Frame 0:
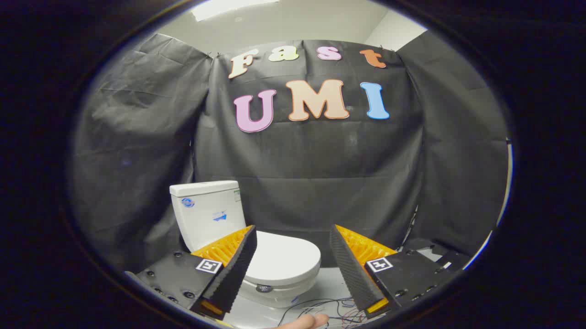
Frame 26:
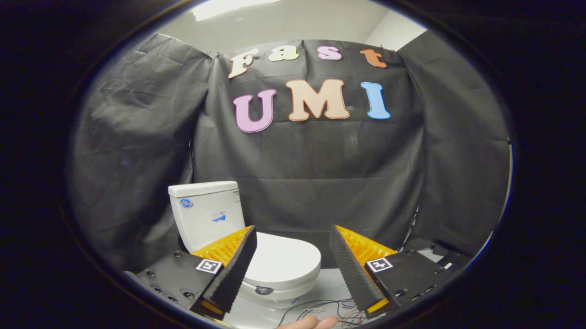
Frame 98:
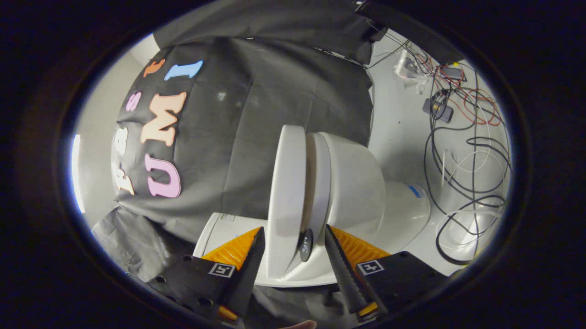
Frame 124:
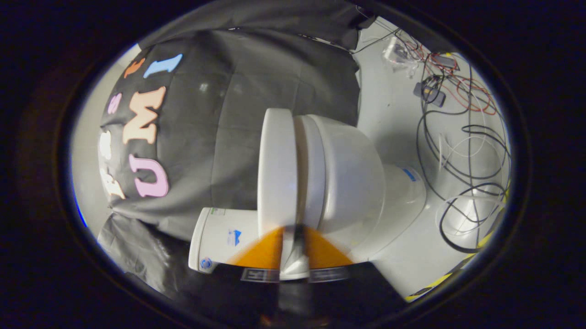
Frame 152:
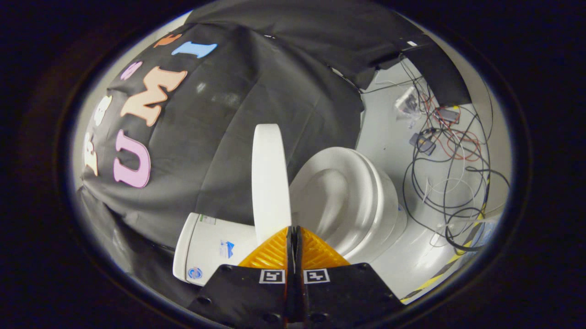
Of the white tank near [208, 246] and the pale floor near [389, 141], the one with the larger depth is the pale floor.
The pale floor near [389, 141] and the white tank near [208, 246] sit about 90.4 cm from each other.
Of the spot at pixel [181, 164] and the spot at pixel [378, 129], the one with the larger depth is the spot at pixel [378, 129].
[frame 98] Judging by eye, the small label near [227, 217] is 54.6 cm from the camera.
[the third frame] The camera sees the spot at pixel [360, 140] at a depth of 70.6 cm.
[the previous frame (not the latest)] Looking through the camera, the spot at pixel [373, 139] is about 59.1 cm away.
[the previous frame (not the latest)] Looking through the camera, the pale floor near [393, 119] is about 47.1 cm away.
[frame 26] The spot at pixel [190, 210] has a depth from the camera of 45.9 cm.
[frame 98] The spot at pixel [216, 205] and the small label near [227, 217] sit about 25.7 cm from each other.
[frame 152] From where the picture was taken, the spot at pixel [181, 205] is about 56.6 cm away.
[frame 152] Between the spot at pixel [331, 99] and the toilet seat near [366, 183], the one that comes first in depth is the toilet seat near [366, 183].
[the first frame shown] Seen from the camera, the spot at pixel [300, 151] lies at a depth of 84.4 cm.
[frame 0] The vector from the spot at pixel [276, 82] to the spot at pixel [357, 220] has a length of 110.1 cm.
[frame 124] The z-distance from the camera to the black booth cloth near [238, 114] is 61.8 cm.
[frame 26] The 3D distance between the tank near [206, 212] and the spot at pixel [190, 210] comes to 8.1 cm.
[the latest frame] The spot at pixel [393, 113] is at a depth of 66.3 cm.
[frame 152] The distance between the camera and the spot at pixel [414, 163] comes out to 48.7 cm.
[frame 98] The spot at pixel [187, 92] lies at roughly 55.9 cm from the camera.
